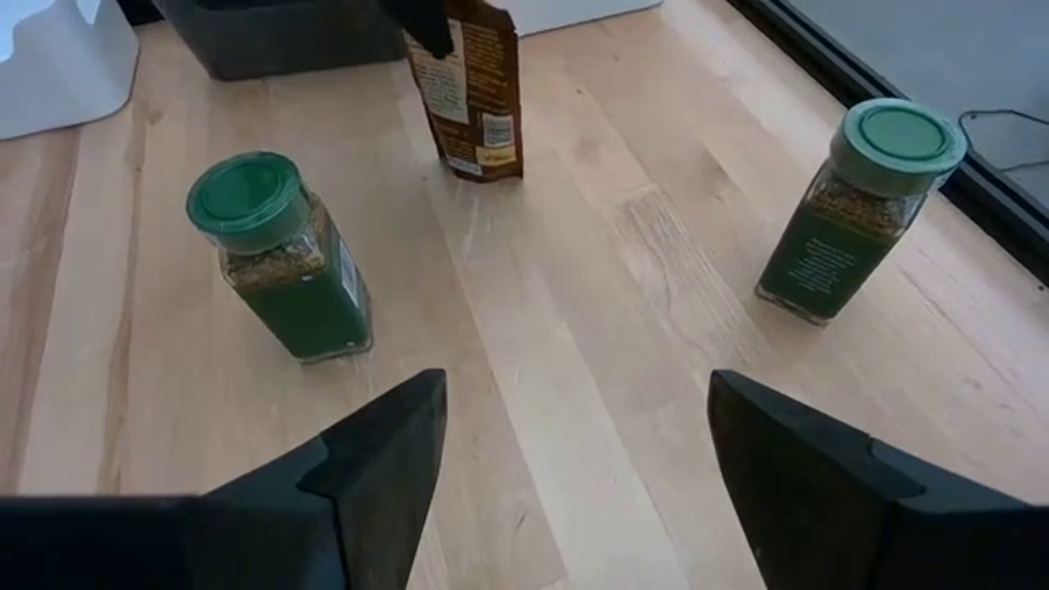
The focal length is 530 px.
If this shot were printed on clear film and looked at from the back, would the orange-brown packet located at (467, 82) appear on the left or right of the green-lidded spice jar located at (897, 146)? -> right
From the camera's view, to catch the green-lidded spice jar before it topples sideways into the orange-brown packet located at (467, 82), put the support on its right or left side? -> left
